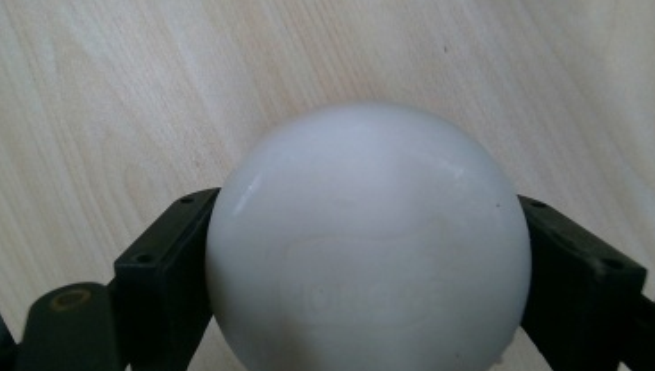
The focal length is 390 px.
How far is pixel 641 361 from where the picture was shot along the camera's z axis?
0.064 meters

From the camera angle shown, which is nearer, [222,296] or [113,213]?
[222,296]

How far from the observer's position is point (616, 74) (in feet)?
0.432

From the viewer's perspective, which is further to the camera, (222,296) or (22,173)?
(22,173)

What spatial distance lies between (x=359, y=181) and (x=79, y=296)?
0.050 metres

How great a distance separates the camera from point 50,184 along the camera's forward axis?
0.456 ft

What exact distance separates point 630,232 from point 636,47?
0.206 feet

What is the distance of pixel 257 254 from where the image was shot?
6.9cm

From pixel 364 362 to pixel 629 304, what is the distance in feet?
0.148

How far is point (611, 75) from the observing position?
0.432 ft

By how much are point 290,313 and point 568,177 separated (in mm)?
114

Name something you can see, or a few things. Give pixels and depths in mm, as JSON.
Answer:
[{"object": "ball", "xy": [368, 252], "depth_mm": 66}]

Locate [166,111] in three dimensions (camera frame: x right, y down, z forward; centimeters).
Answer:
(-5.7, -2.6, 13.6)

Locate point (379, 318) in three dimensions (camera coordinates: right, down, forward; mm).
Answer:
(9, 23, 68)

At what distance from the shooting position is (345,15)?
0.132 metres

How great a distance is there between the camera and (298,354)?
70mm

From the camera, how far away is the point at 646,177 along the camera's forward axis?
5.31 inches
